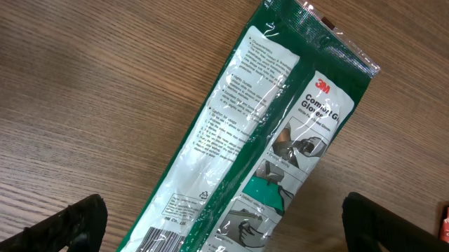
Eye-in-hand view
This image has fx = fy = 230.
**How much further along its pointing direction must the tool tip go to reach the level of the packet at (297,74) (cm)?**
13.1 cm

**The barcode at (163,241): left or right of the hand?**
left

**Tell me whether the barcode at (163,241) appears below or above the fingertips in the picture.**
below

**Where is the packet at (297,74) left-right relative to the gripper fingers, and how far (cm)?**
6.4 cm right

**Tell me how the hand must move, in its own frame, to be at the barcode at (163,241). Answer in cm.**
5.6 cm left; 11.2 cm down; 6.8 cm forward

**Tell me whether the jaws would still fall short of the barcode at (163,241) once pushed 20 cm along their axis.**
no

